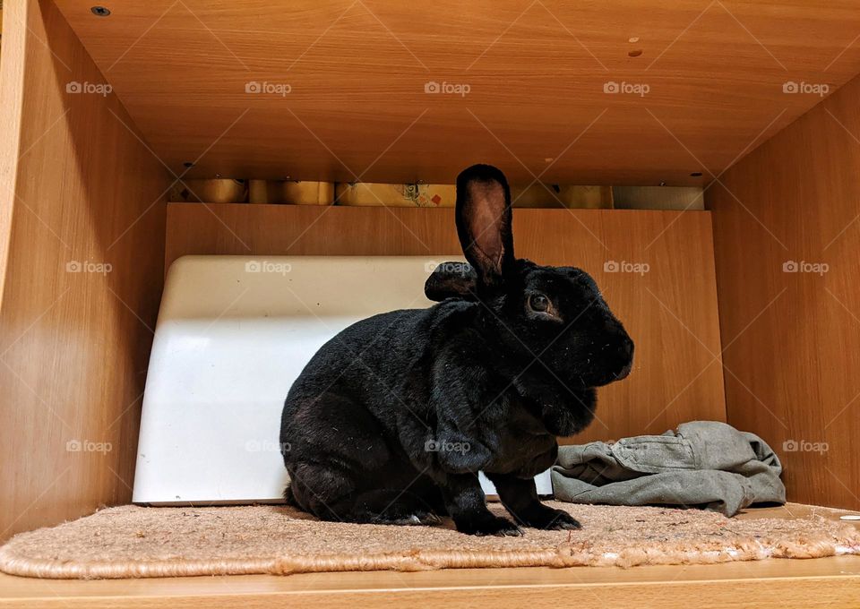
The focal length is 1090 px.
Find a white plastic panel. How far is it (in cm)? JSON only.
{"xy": [251, 364], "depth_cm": 124.5}
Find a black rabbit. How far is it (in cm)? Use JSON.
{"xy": [455, 388], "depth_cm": 96.2}
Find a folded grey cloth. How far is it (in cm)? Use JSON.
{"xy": [674, 469], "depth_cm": 118.6}
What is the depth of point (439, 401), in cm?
96.9
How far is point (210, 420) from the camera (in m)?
1.216
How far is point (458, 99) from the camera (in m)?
1.171
